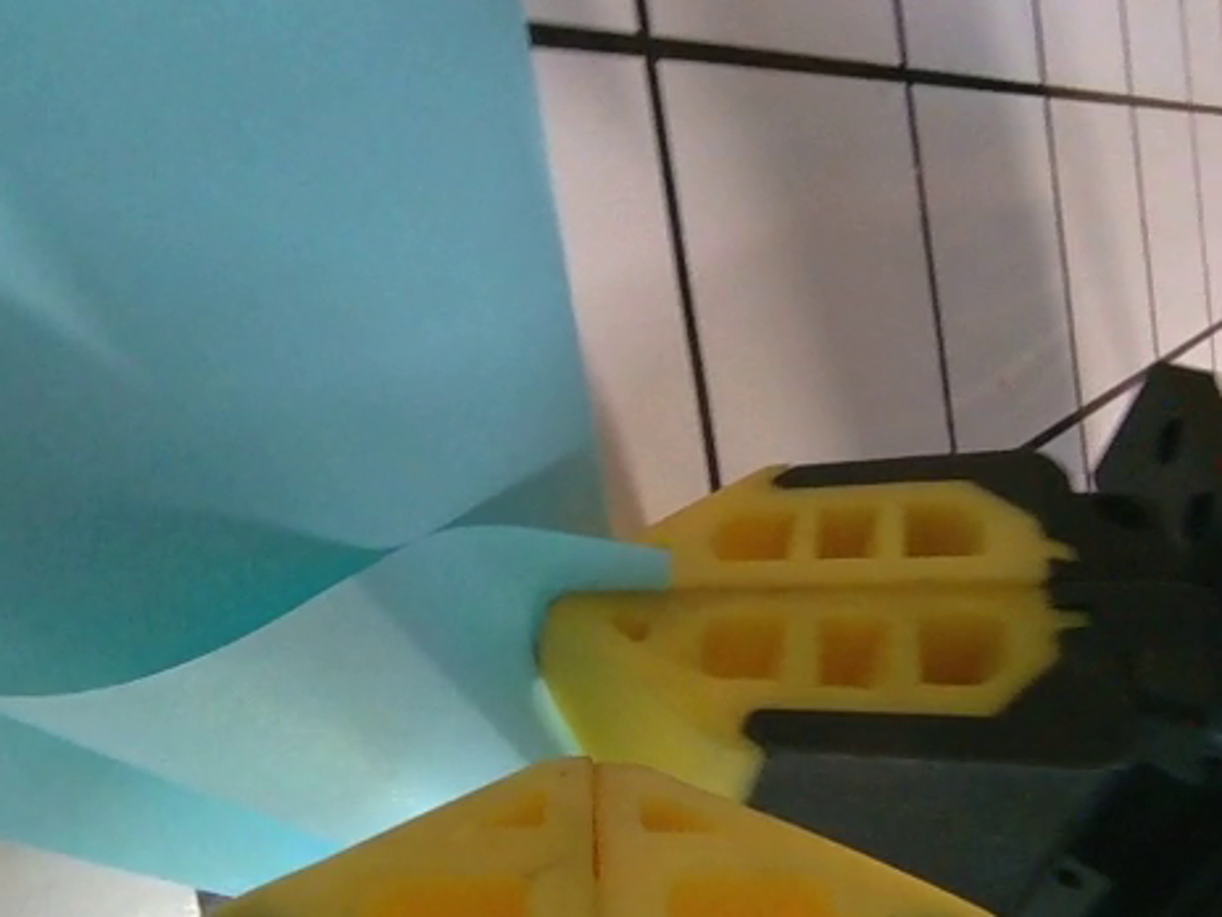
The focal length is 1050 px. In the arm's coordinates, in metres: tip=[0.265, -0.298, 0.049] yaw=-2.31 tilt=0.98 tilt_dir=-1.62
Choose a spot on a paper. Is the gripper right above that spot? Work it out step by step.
Paper: pixel (154, 333)
Going straight down, the gripper lands at: (322, 757)
Gap right in the image ≈ -0.023 m
Gap up in the image ≈ 0.046 m
Image right, in the arm's axes = (cos(yaw), sin(yaw)) = (cos(-2.31), sin(-2.31)) = (-0.674, -0.739)
Image up, in the arm's axes = (-sin(yaw), cos(yaw)) = (0.739, -0.674)
Move = gap right × image right + gap up × image up = -0.023 × (-0.674, -0.739) + 0.046 × (0.739, -0.674) = (0.049, -0.014) m
New position = tip + move = (0.265, -0.298) + (0.049, -0.014) = (0.314, -0.312) m
Distance to move = √(0.049² + (-0.014)²) = 0.051 m
Lined up (within 0.02 m)? 0.051 ≥ 0.02, so no
